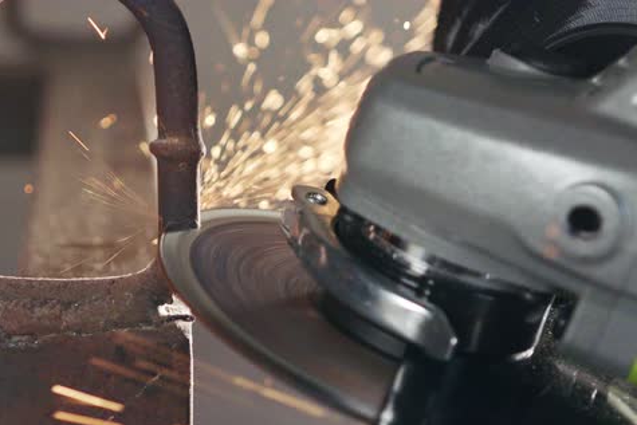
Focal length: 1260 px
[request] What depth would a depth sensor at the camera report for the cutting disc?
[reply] 46.2 cm
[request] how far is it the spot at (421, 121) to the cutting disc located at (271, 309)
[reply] 9.2 cm
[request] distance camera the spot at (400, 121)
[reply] 42.2 cm
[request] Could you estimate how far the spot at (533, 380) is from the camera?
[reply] 45.9 cm
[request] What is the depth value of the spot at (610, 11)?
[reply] 52.9 cm
